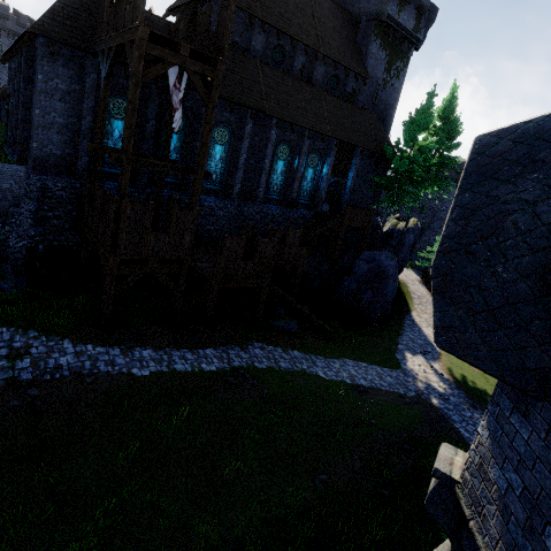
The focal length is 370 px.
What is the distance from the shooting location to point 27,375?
39.7ft

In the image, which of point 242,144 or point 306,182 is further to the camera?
point 306,182

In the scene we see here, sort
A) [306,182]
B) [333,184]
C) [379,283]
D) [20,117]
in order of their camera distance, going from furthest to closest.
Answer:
[333,184]
[379,283]
[306,182]
[20,117]

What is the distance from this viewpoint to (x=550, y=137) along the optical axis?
8.10ft

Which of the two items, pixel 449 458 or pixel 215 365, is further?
pixel 215 365

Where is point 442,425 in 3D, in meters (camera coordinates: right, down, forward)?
(8.66, 7.67, 19.16)

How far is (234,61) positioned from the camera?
874 inches

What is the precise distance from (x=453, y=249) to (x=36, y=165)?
1998 centimetres

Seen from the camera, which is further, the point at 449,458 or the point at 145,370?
the point at 145,370

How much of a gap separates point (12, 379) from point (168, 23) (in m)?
18.9

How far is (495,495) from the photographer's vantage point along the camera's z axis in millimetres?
2907

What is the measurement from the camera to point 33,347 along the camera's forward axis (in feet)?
42.7

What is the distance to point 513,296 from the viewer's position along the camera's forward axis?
2.69 meters

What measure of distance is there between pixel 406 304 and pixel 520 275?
3530 cm

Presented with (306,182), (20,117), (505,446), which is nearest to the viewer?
(505,446)

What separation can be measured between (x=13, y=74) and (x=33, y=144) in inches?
332

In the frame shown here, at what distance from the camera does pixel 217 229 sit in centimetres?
2386

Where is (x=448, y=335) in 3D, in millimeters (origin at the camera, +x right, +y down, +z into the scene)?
(1467, 500, 3090)

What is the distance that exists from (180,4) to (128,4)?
1548 centimetres

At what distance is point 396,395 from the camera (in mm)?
20549

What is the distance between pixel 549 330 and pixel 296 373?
53.5 feet

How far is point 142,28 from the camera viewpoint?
38.7 ft

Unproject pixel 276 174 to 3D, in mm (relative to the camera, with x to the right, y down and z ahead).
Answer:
(152, -7302, 25999)
